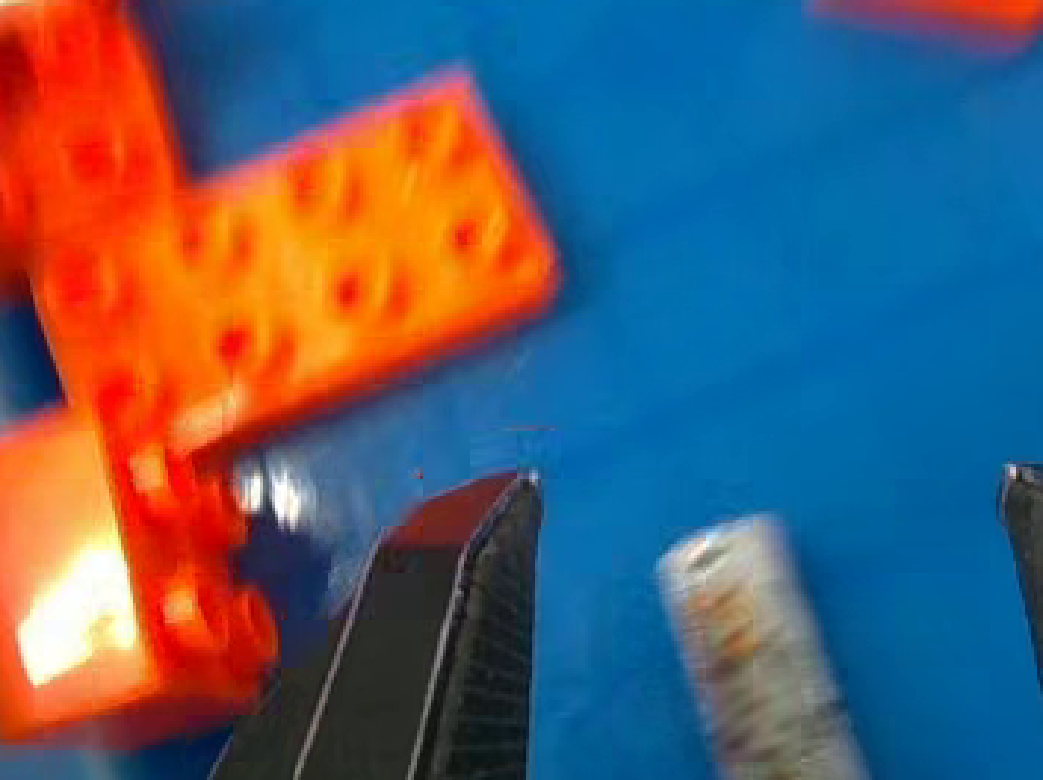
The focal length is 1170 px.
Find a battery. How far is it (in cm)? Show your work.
Pixel: (746, 630)
Edge pixels: (720, 766), (849, 725)
Apparent size = √((849 − 720)² + (766 − 725)²) = 135 px
True size ≈ 1.5 cm
Depth = focal length × true size / apparent size = 1170 × 1.5 / 135 = 13.0 cm
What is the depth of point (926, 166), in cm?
15.9
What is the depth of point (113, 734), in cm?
12.2
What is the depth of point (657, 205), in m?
0.157
